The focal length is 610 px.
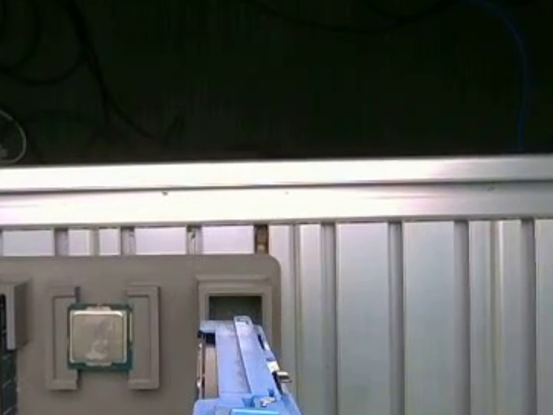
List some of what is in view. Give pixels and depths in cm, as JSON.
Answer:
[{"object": "disk", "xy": [242, 374], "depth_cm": 17.7}, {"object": "grey parts tray", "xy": [179, 283], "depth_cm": 34.5}, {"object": "processor chip", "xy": [100, 339], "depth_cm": 33.0}]

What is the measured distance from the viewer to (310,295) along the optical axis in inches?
14.24

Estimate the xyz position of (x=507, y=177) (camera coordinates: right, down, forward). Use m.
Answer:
(0.136, -0.017, 0.374)

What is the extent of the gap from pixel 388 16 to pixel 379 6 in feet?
0.08

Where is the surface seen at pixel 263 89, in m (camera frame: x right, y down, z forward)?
(-0.028, -0.232, 1.197)

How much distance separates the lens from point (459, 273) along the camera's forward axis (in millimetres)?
371

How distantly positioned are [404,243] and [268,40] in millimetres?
906

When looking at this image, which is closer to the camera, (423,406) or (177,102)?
(423,406)

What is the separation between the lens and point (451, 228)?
0.37 m

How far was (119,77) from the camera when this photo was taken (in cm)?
116.6

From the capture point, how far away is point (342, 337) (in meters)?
0.36

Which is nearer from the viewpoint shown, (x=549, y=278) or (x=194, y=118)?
(x=549, y=278)

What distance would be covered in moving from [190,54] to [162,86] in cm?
8.3

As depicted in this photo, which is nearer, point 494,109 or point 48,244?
point 48,244

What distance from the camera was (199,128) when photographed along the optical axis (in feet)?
3.88

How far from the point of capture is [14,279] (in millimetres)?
334

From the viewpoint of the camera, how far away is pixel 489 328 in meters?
0.37

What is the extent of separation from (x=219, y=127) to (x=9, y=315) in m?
0.90
